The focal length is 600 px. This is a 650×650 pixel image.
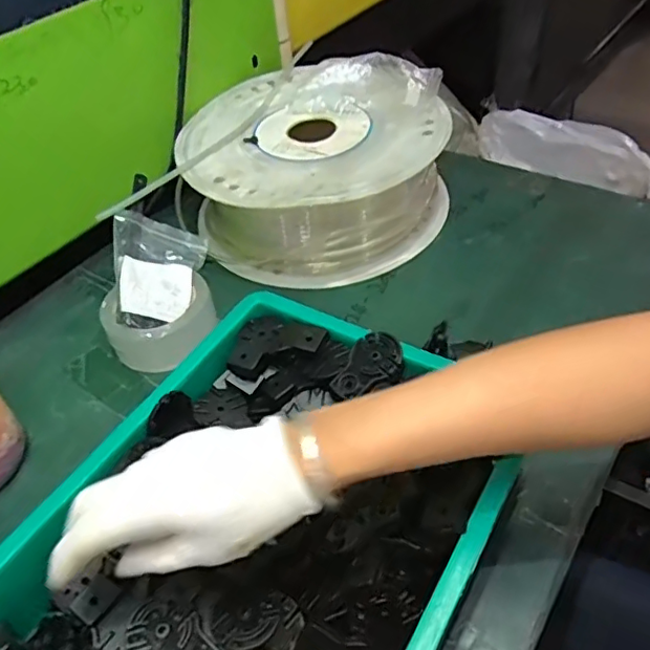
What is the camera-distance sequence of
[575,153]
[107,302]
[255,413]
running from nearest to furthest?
1. [255,413]
2. [107,302]
3. [575,153]

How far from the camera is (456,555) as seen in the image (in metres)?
0.362

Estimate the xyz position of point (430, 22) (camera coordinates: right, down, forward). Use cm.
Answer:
(25.4, -72.8, 145.4)

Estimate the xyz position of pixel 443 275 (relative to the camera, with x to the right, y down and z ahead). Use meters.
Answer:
(0.129, -0.054, 0.656)

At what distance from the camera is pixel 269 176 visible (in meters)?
0.622

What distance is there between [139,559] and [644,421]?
0.279m

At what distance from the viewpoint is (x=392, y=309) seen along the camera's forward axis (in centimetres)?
63.2

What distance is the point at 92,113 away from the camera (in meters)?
0.633

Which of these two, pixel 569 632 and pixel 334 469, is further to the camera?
pixel 569 632

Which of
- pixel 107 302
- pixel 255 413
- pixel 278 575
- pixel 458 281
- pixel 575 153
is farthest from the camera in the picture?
pixel 575 153

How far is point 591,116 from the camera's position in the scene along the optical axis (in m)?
2.025

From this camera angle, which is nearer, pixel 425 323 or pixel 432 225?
pixel 425 323

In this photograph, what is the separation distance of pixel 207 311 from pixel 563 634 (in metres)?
0.502

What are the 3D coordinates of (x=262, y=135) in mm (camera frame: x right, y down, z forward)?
(-70, -212, 678)

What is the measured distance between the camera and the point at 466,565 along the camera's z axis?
1.176 ft

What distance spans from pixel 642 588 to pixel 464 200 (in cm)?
45.9

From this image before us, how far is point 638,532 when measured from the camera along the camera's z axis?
0.650 m

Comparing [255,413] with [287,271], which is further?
[287,271]

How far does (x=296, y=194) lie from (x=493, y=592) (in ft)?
1.267

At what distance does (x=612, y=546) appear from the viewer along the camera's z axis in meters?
0.666

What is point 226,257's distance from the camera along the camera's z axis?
0.687 metres

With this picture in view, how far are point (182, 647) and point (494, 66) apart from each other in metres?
1.712

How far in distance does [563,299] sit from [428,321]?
140mm
